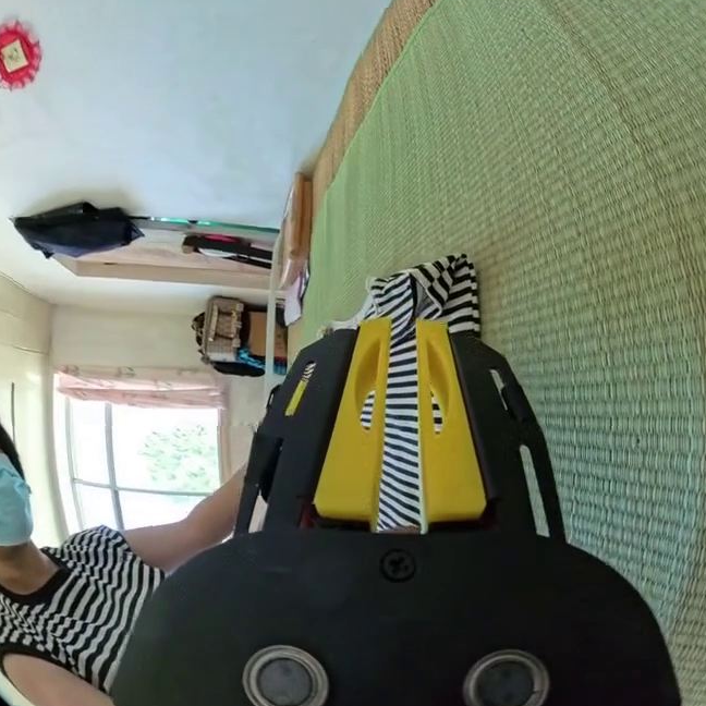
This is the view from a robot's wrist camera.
Input: What depth would a depth sensor at the camera report for point (481,86) (inches)? Number only.
Output: 8.8
Input: Now find how far point (577,183) is from point (481,86). Answer in inches. Number only.
Output: 7.4
Input: Tell me how far into the scene point (546,193) sits, measured from the camera. Answer in inches. Number only.
Output: 6.7
